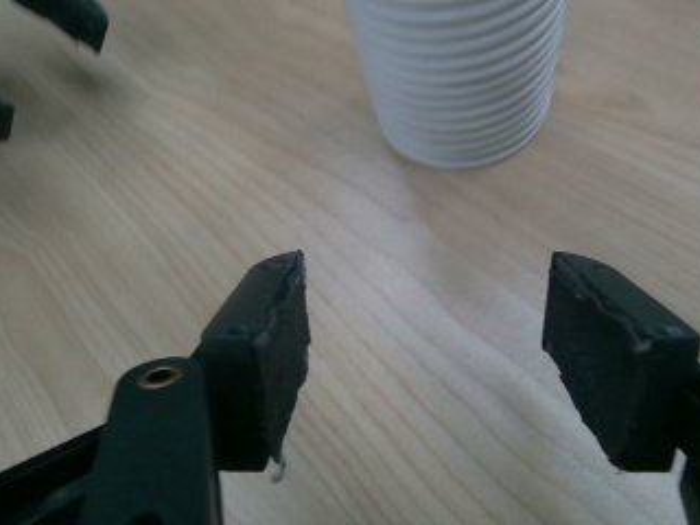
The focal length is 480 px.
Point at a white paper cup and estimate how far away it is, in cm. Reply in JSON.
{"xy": [458, 55], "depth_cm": 13.9}
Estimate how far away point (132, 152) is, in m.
0.228
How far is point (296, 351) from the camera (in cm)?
8.7
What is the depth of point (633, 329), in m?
0.070
